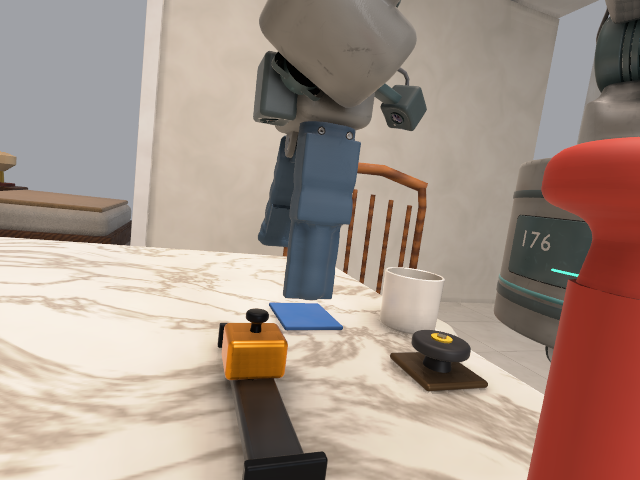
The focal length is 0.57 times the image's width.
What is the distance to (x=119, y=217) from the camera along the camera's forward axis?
4197 millimetres

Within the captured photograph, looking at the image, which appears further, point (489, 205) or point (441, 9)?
point (489, 205)

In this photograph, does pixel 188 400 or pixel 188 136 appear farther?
pixel 188 136

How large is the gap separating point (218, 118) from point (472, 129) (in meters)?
2.412

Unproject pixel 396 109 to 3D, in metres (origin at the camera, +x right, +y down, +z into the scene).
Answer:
(0.055, -0.094, 0.269)

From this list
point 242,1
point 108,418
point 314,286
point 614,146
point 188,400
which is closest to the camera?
point 614,146

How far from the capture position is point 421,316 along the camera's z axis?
19.90 inches

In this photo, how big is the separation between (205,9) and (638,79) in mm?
2988

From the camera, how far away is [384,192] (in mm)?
3456

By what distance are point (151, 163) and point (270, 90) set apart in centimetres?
286.8

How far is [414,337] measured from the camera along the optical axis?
15.56 inches

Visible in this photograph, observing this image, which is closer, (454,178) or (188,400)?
(188,400)

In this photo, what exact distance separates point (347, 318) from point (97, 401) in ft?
1.114

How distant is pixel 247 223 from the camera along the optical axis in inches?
122.01

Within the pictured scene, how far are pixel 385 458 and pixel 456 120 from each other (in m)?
3.793

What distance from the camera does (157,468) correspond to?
0.725ft

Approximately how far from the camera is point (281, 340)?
31.1 centimetres

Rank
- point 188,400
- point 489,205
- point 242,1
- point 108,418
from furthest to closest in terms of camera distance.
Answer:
point 489,205, point 242,1, point 188,400, point 108,418

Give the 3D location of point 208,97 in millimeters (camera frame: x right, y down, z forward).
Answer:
(-856, -1094, 2862)

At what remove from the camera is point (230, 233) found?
3067mm

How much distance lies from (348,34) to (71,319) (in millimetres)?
427

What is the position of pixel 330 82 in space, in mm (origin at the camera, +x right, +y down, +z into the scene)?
(5, -81, 191)

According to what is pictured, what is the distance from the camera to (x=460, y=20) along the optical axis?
11.288ft
